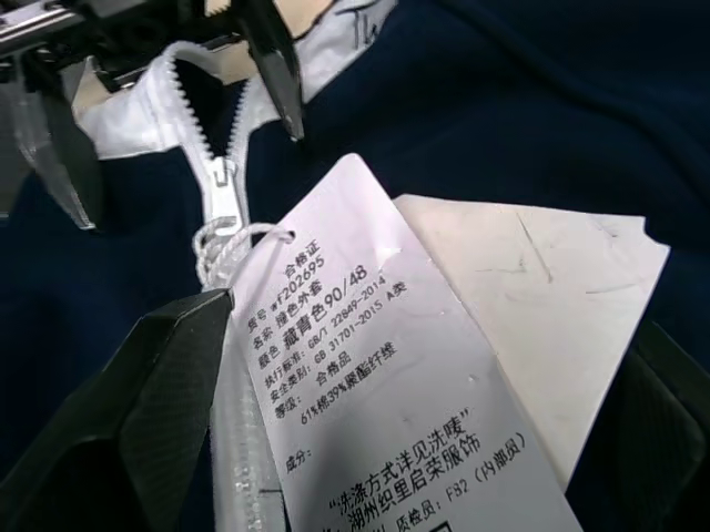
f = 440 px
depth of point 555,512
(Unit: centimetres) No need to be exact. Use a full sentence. The estimated depth of point 555,512 from the camera is 6 centimetres.
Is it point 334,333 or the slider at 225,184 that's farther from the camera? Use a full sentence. Measured from the camera, the farther of point 334,333 and the slider at 225,184 is the slider at 225,184.
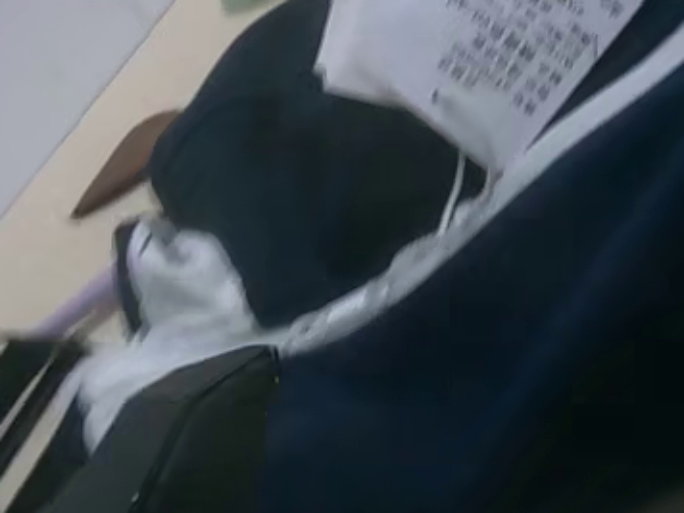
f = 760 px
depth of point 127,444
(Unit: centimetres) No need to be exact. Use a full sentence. The estimated depth of point 127,444 from the camera is 7 centimetres.
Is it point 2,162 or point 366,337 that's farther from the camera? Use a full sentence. Measured from the camera, the farther of point 2,162 and point 366,337 is point 2,162.
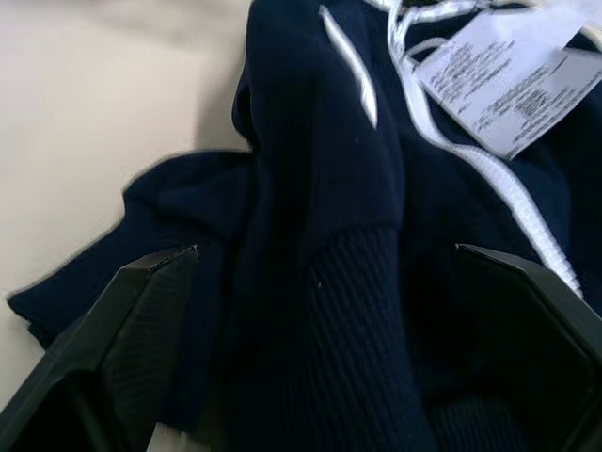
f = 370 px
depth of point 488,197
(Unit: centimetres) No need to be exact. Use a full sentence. The estimated depth of point 488,197 from the camera is 12 centimetres.
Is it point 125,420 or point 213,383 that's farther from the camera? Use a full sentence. Measured from the camera, the farther of point 125,420 and point 213,383 is point 213,383.
